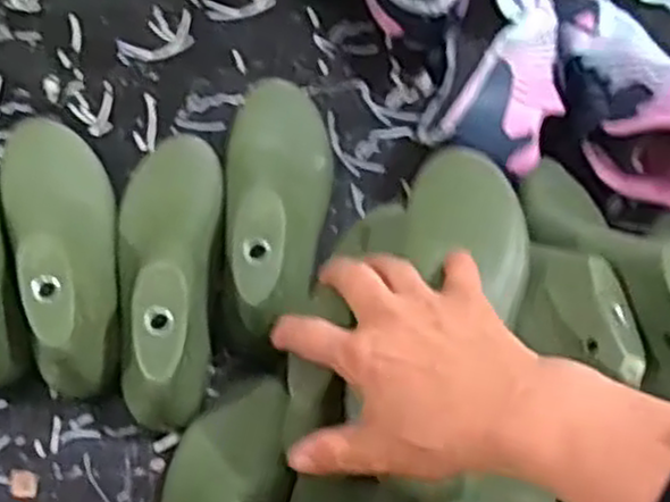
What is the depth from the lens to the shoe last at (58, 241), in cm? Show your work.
Opposite edges: (40, 118), (94, 396)
Real span across the view: about 18.7 cm
Span in pixels = sqrt((94 - 40)^2 + (396 - 118)^2) = 283 px
Focal length: about 850 px
Distance from the camera = focal length * real span / span in pixels = 850 * 18.7 / 283 = 56.2 cm
